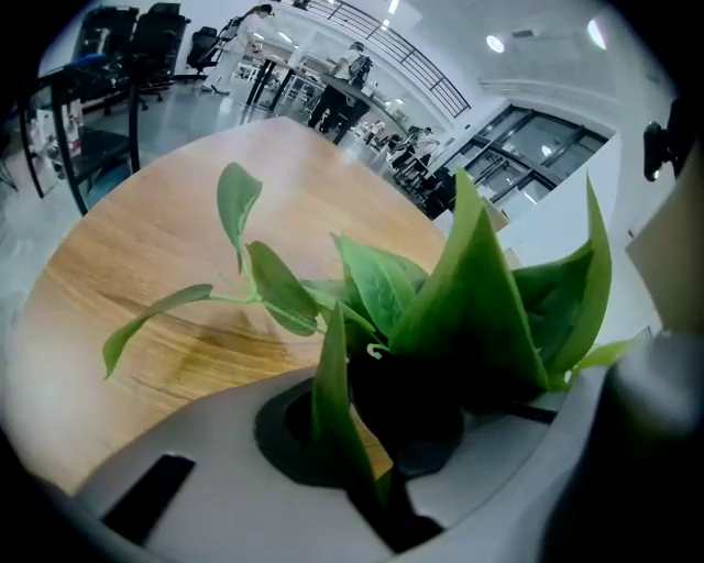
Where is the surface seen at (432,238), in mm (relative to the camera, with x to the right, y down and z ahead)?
(358, -193, 683)

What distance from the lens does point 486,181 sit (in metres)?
3.008

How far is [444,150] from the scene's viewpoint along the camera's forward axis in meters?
3.951

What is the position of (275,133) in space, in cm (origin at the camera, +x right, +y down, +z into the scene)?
(-20.4, -39.6, 33.4)

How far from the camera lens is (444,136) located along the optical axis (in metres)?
3.937

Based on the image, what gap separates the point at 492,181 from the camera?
2.895 metres

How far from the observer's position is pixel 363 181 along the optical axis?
1.644ft

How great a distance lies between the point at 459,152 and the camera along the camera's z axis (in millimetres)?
3863

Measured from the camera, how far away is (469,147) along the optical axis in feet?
11.759

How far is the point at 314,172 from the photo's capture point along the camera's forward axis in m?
0.342

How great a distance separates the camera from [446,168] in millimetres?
4135

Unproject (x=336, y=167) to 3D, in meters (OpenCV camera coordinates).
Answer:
(-0.047, -0.335, 0.432)
